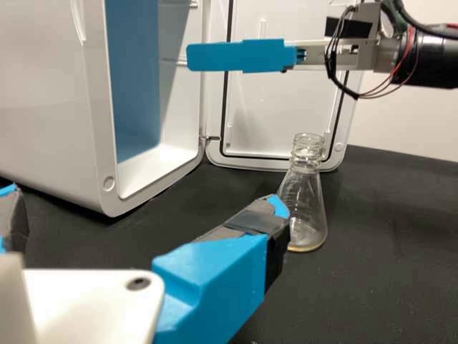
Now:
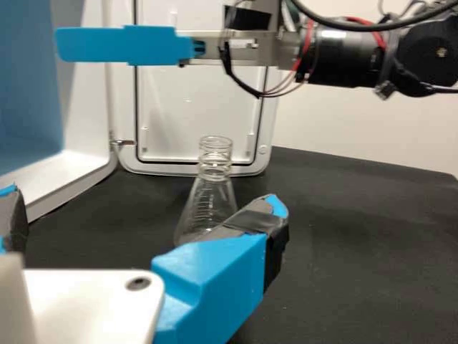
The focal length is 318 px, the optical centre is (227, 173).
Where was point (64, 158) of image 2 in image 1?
[160, 151]
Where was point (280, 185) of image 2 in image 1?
[356, 181]
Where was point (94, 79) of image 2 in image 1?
[192, 81]
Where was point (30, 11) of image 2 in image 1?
[141, 25]
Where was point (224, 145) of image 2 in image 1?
[315, 141]
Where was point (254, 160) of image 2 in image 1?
[329, 157]
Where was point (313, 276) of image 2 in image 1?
[396, 268]
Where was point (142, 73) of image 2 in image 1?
[231, 76]
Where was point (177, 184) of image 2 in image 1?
[256, 178]
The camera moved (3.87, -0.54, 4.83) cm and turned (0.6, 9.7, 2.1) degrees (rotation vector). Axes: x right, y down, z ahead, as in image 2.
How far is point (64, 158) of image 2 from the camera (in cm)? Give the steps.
Same point in image 1: (160, 151)
Lens distortion: small
With the camera's turn undone = (160, 151) rotated by (-0.6, -9.7, -2.1) degrees = (100, 157)
Parallax in x = 100 - 64 = 36 px
Pixels from centre = 100 - 227 = -127 px
Depth = (focal length * move right - pixels from centre * move ahead) / parallax = (318 * 3.87 - (-127) * 4.83) / 36 = (1230.66 - (-613.41)) / 36 = 1844.07 / 36 = 51.2 cm
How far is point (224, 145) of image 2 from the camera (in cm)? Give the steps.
Same point in image 1: (315, 141)
Lens distortion: small
With the camera's turn undone = (315, 141) rotated by (-0.6, -9.7, -2.1) degrees = (258, 143)
Parallax in x = 258 - 224 = 34 px
Pixels from centre = 258 - 227 = 31 px
Depth = (focal length * move right - pixels from centre * move ahead) / parallax = (318 * 3.87 - 31 * 4.83) / 34 = (1230.66 - 149.73) / 34 = 1080.93 / 34 = 31.8 cm
